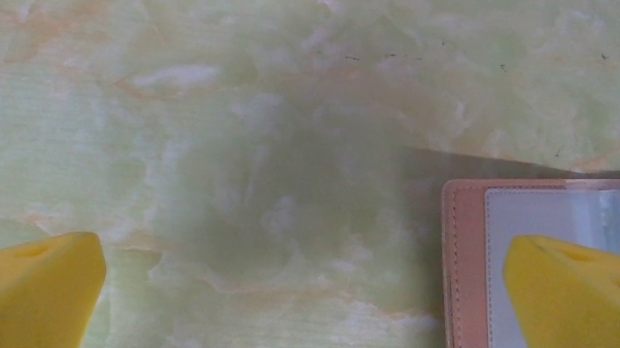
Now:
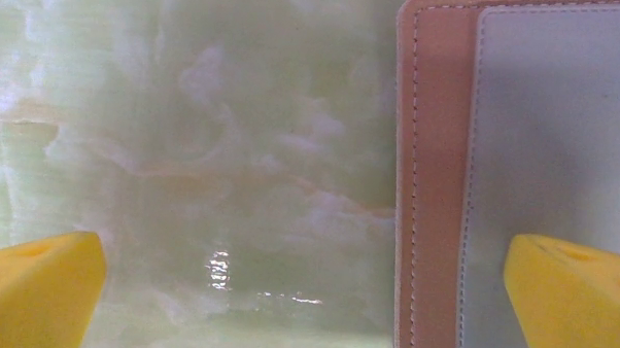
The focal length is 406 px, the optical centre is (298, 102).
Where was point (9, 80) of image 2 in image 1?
[125, 215]
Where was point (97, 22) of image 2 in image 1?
[203, 174]
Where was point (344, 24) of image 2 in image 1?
[372, 185]
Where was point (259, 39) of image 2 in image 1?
[318, 193]
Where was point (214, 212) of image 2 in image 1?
[280, 320]
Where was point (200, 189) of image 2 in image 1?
[271, 302]
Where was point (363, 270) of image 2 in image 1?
out of view
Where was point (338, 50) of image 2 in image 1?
[368, 202]
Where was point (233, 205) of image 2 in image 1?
[294, 314]
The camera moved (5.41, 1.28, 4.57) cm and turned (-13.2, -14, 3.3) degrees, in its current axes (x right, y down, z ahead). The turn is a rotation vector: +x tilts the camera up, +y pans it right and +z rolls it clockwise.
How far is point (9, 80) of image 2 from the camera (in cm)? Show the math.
In image 1: (125, 215)
Lens distortion: small
With the camera's turn undone = (125, 215) rotated by (13.2, 14, -3.3) degrees = (241, 120)
Parallax in x = 241 - 9 = 232 px
Pixels from centre = 241 - 298 = -57 px
Depth = (focal length * move right - pixels from centre * move ahead) / parallax = (406 * 5.41 - (-57) * 4.57) / 232 = (2196.46 - (-260.49)) / 232 = 2456.95 / 232 = 10.6 cm
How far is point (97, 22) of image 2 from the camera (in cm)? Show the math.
In image 1: (203, 174)
Lens distortion: small
With the camera's turn undone = (203, 174) rotated by (13.2, 14, -3.3) degrees = (306, 81)
Parallax in x = 306 - 97 = 209 px
Pixels from centre = 306 - 298 = 8 px
Depth = (focal length * move right - pixels from centre * move ahead) / parallax = (406 * 5.41 - 8 * 4.57) / 209 = (2196.46 - 36.56) / 209 = 2159.9 / 209 = 10.3 cm
